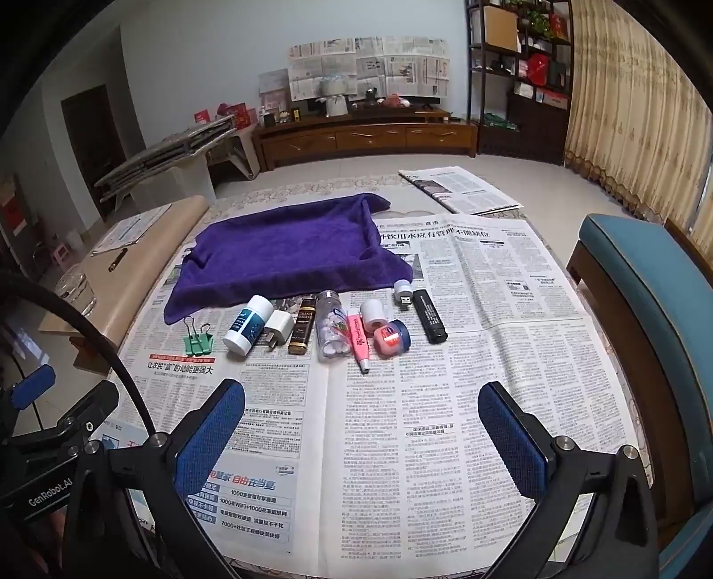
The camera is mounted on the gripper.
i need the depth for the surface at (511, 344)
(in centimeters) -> 28.9 centimeters
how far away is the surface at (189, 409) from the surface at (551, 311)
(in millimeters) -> 493 millimeters
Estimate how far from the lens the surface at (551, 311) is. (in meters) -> 0.319 meters
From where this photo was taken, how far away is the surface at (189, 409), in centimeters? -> 26.9 centimeters
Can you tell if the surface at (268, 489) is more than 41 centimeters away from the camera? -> no
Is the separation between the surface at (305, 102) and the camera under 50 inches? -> no
